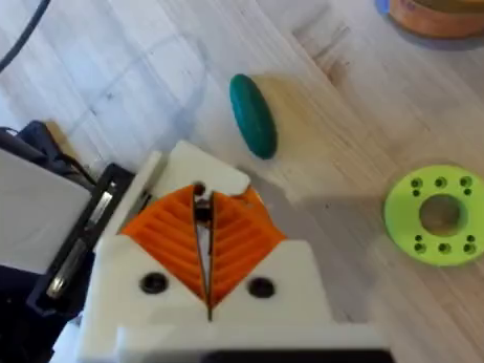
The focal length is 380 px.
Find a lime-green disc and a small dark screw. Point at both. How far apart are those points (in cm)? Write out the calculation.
Lime-green disc: at (446, 250), depth ≈ 34.0 cm
Small dark screw: at (261, 284), depth ≈ 13.8 cm
Offset in the image plane ≈ 19.7 cm
Depth offset = 34.0 − 13.8 = 20.2 cm
Straight-line distance = √(offset in the image plane² + depth offset²) = √(19.7² + 20.2²) = 28.2 cm
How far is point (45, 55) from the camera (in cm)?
47.1
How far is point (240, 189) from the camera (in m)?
0.237
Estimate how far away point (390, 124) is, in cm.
36.8
